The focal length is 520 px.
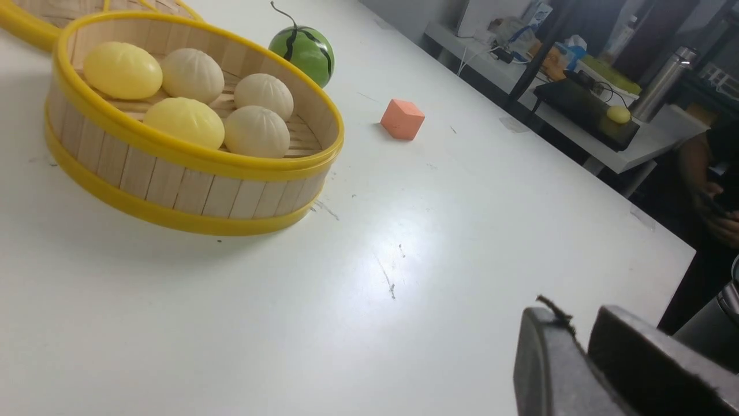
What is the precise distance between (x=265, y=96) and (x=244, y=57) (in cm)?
7.5

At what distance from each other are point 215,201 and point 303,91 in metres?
0.183

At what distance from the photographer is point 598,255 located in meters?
0.653

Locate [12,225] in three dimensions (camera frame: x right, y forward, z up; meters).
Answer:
(-0.211, 0.307, -0.006)

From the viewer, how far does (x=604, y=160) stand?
1177 mm

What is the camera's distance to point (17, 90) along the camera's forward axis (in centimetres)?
40.2

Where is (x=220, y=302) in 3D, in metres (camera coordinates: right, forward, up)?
(-0.096, 0.331, -0.056)

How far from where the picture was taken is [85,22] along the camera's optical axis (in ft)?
1.298

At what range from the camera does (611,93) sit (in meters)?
1.542

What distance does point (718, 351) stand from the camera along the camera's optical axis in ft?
1.453

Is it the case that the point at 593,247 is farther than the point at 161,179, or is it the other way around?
the point at 593,247

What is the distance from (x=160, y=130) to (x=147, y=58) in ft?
0.261

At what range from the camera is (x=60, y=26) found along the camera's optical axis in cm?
46.2

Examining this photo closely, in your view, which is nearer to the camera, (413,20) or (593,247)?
(593,247)

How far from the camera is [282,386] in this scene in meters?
0.303

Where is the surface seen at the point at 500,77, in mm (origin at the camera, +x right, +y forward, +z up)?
(319, 1300, 342)

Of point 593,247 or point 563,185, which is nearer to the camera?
point 593,247

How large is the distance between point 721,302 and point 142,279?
0.459 meters

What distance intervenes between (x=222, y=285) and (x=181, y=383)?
0.079 metres

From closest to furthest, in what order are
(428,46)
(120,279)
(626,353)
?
(626,353)
(120,279)
(428,46)

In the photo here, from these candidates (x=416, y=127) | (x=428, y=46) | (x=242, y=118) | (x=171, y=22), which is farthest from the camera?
(x=428, y=46)

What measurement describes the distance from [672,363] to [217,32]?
0.484 meters

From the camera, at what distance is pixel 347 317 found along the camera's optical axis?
14.60 inches
